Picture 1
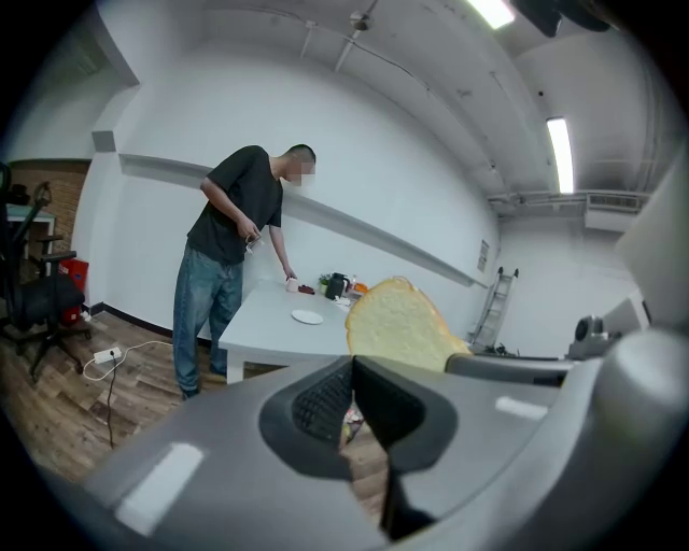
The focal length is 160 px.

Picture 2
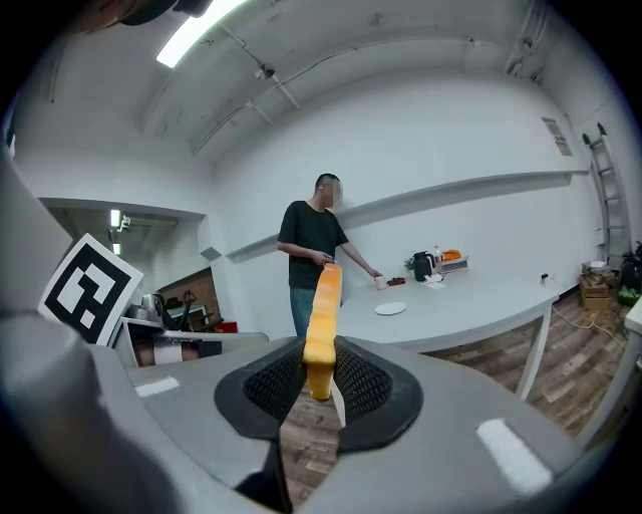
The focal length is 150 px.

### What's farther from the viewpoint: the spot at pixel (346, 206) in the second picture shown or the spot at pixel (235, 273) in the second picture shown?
The spot at pixel (235, 273) in the second picture shown.

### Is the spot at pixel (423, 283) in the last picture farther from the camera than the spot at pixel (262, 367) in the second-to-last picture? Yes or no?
No.

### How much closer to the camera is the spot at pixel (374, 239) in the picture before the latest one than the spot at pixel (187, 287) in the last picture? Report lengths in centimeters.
104cm.

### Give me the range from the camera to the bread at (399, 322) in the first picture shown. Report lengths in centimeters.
16cm.

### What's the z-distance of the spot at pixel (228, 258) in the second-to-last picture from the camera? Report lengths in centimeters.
79cm.

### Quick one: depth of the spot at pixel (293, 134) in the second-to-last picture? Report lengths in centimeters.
103cm.

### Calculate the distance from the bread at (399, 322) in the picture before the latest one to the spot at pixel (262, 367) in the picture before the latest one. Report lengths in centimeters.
148cm.

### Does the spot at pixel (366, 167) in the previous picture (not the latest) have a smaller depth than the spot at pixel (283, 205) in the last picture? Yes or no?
Yes.

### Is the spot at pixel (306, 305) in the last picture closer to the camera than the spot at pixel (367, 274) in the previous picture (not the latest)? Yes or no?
Yes.

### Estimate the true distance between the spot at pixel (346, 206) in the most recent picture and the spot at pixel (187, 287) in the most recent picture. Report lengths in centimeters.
365cm.

